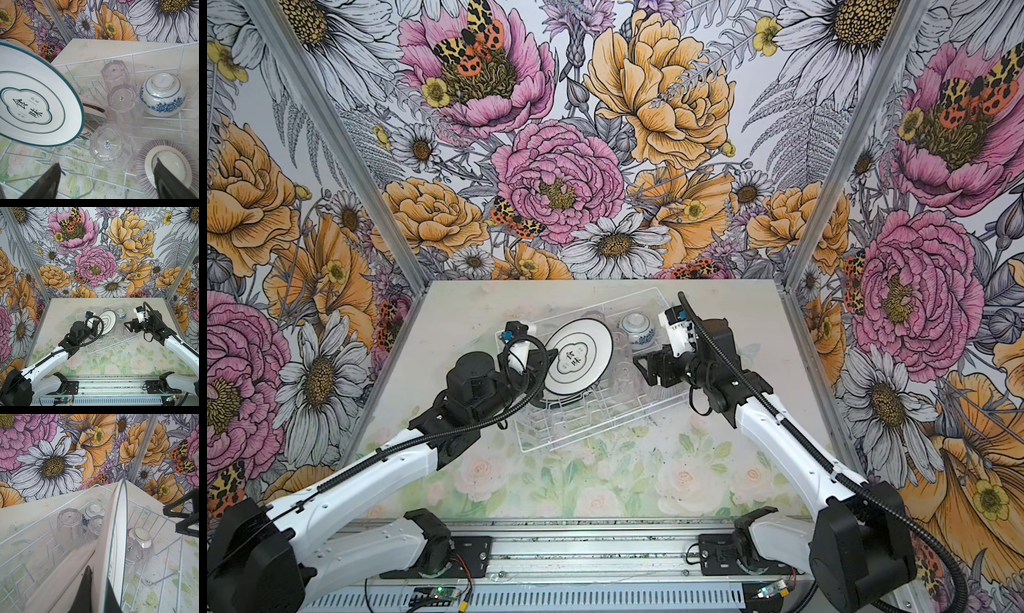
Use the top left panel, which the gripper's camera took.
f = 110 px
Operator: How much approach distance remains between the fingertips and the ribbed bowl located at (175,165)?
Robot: approximately 2.0 in
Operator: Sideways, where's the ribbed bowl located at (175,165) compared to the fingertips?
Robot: right: 4.2 in
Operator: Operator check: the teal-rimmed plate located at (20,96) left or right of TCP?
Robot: left
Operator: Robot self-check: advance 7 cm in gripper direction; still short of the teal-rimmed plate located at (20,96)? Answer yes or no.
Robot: yes
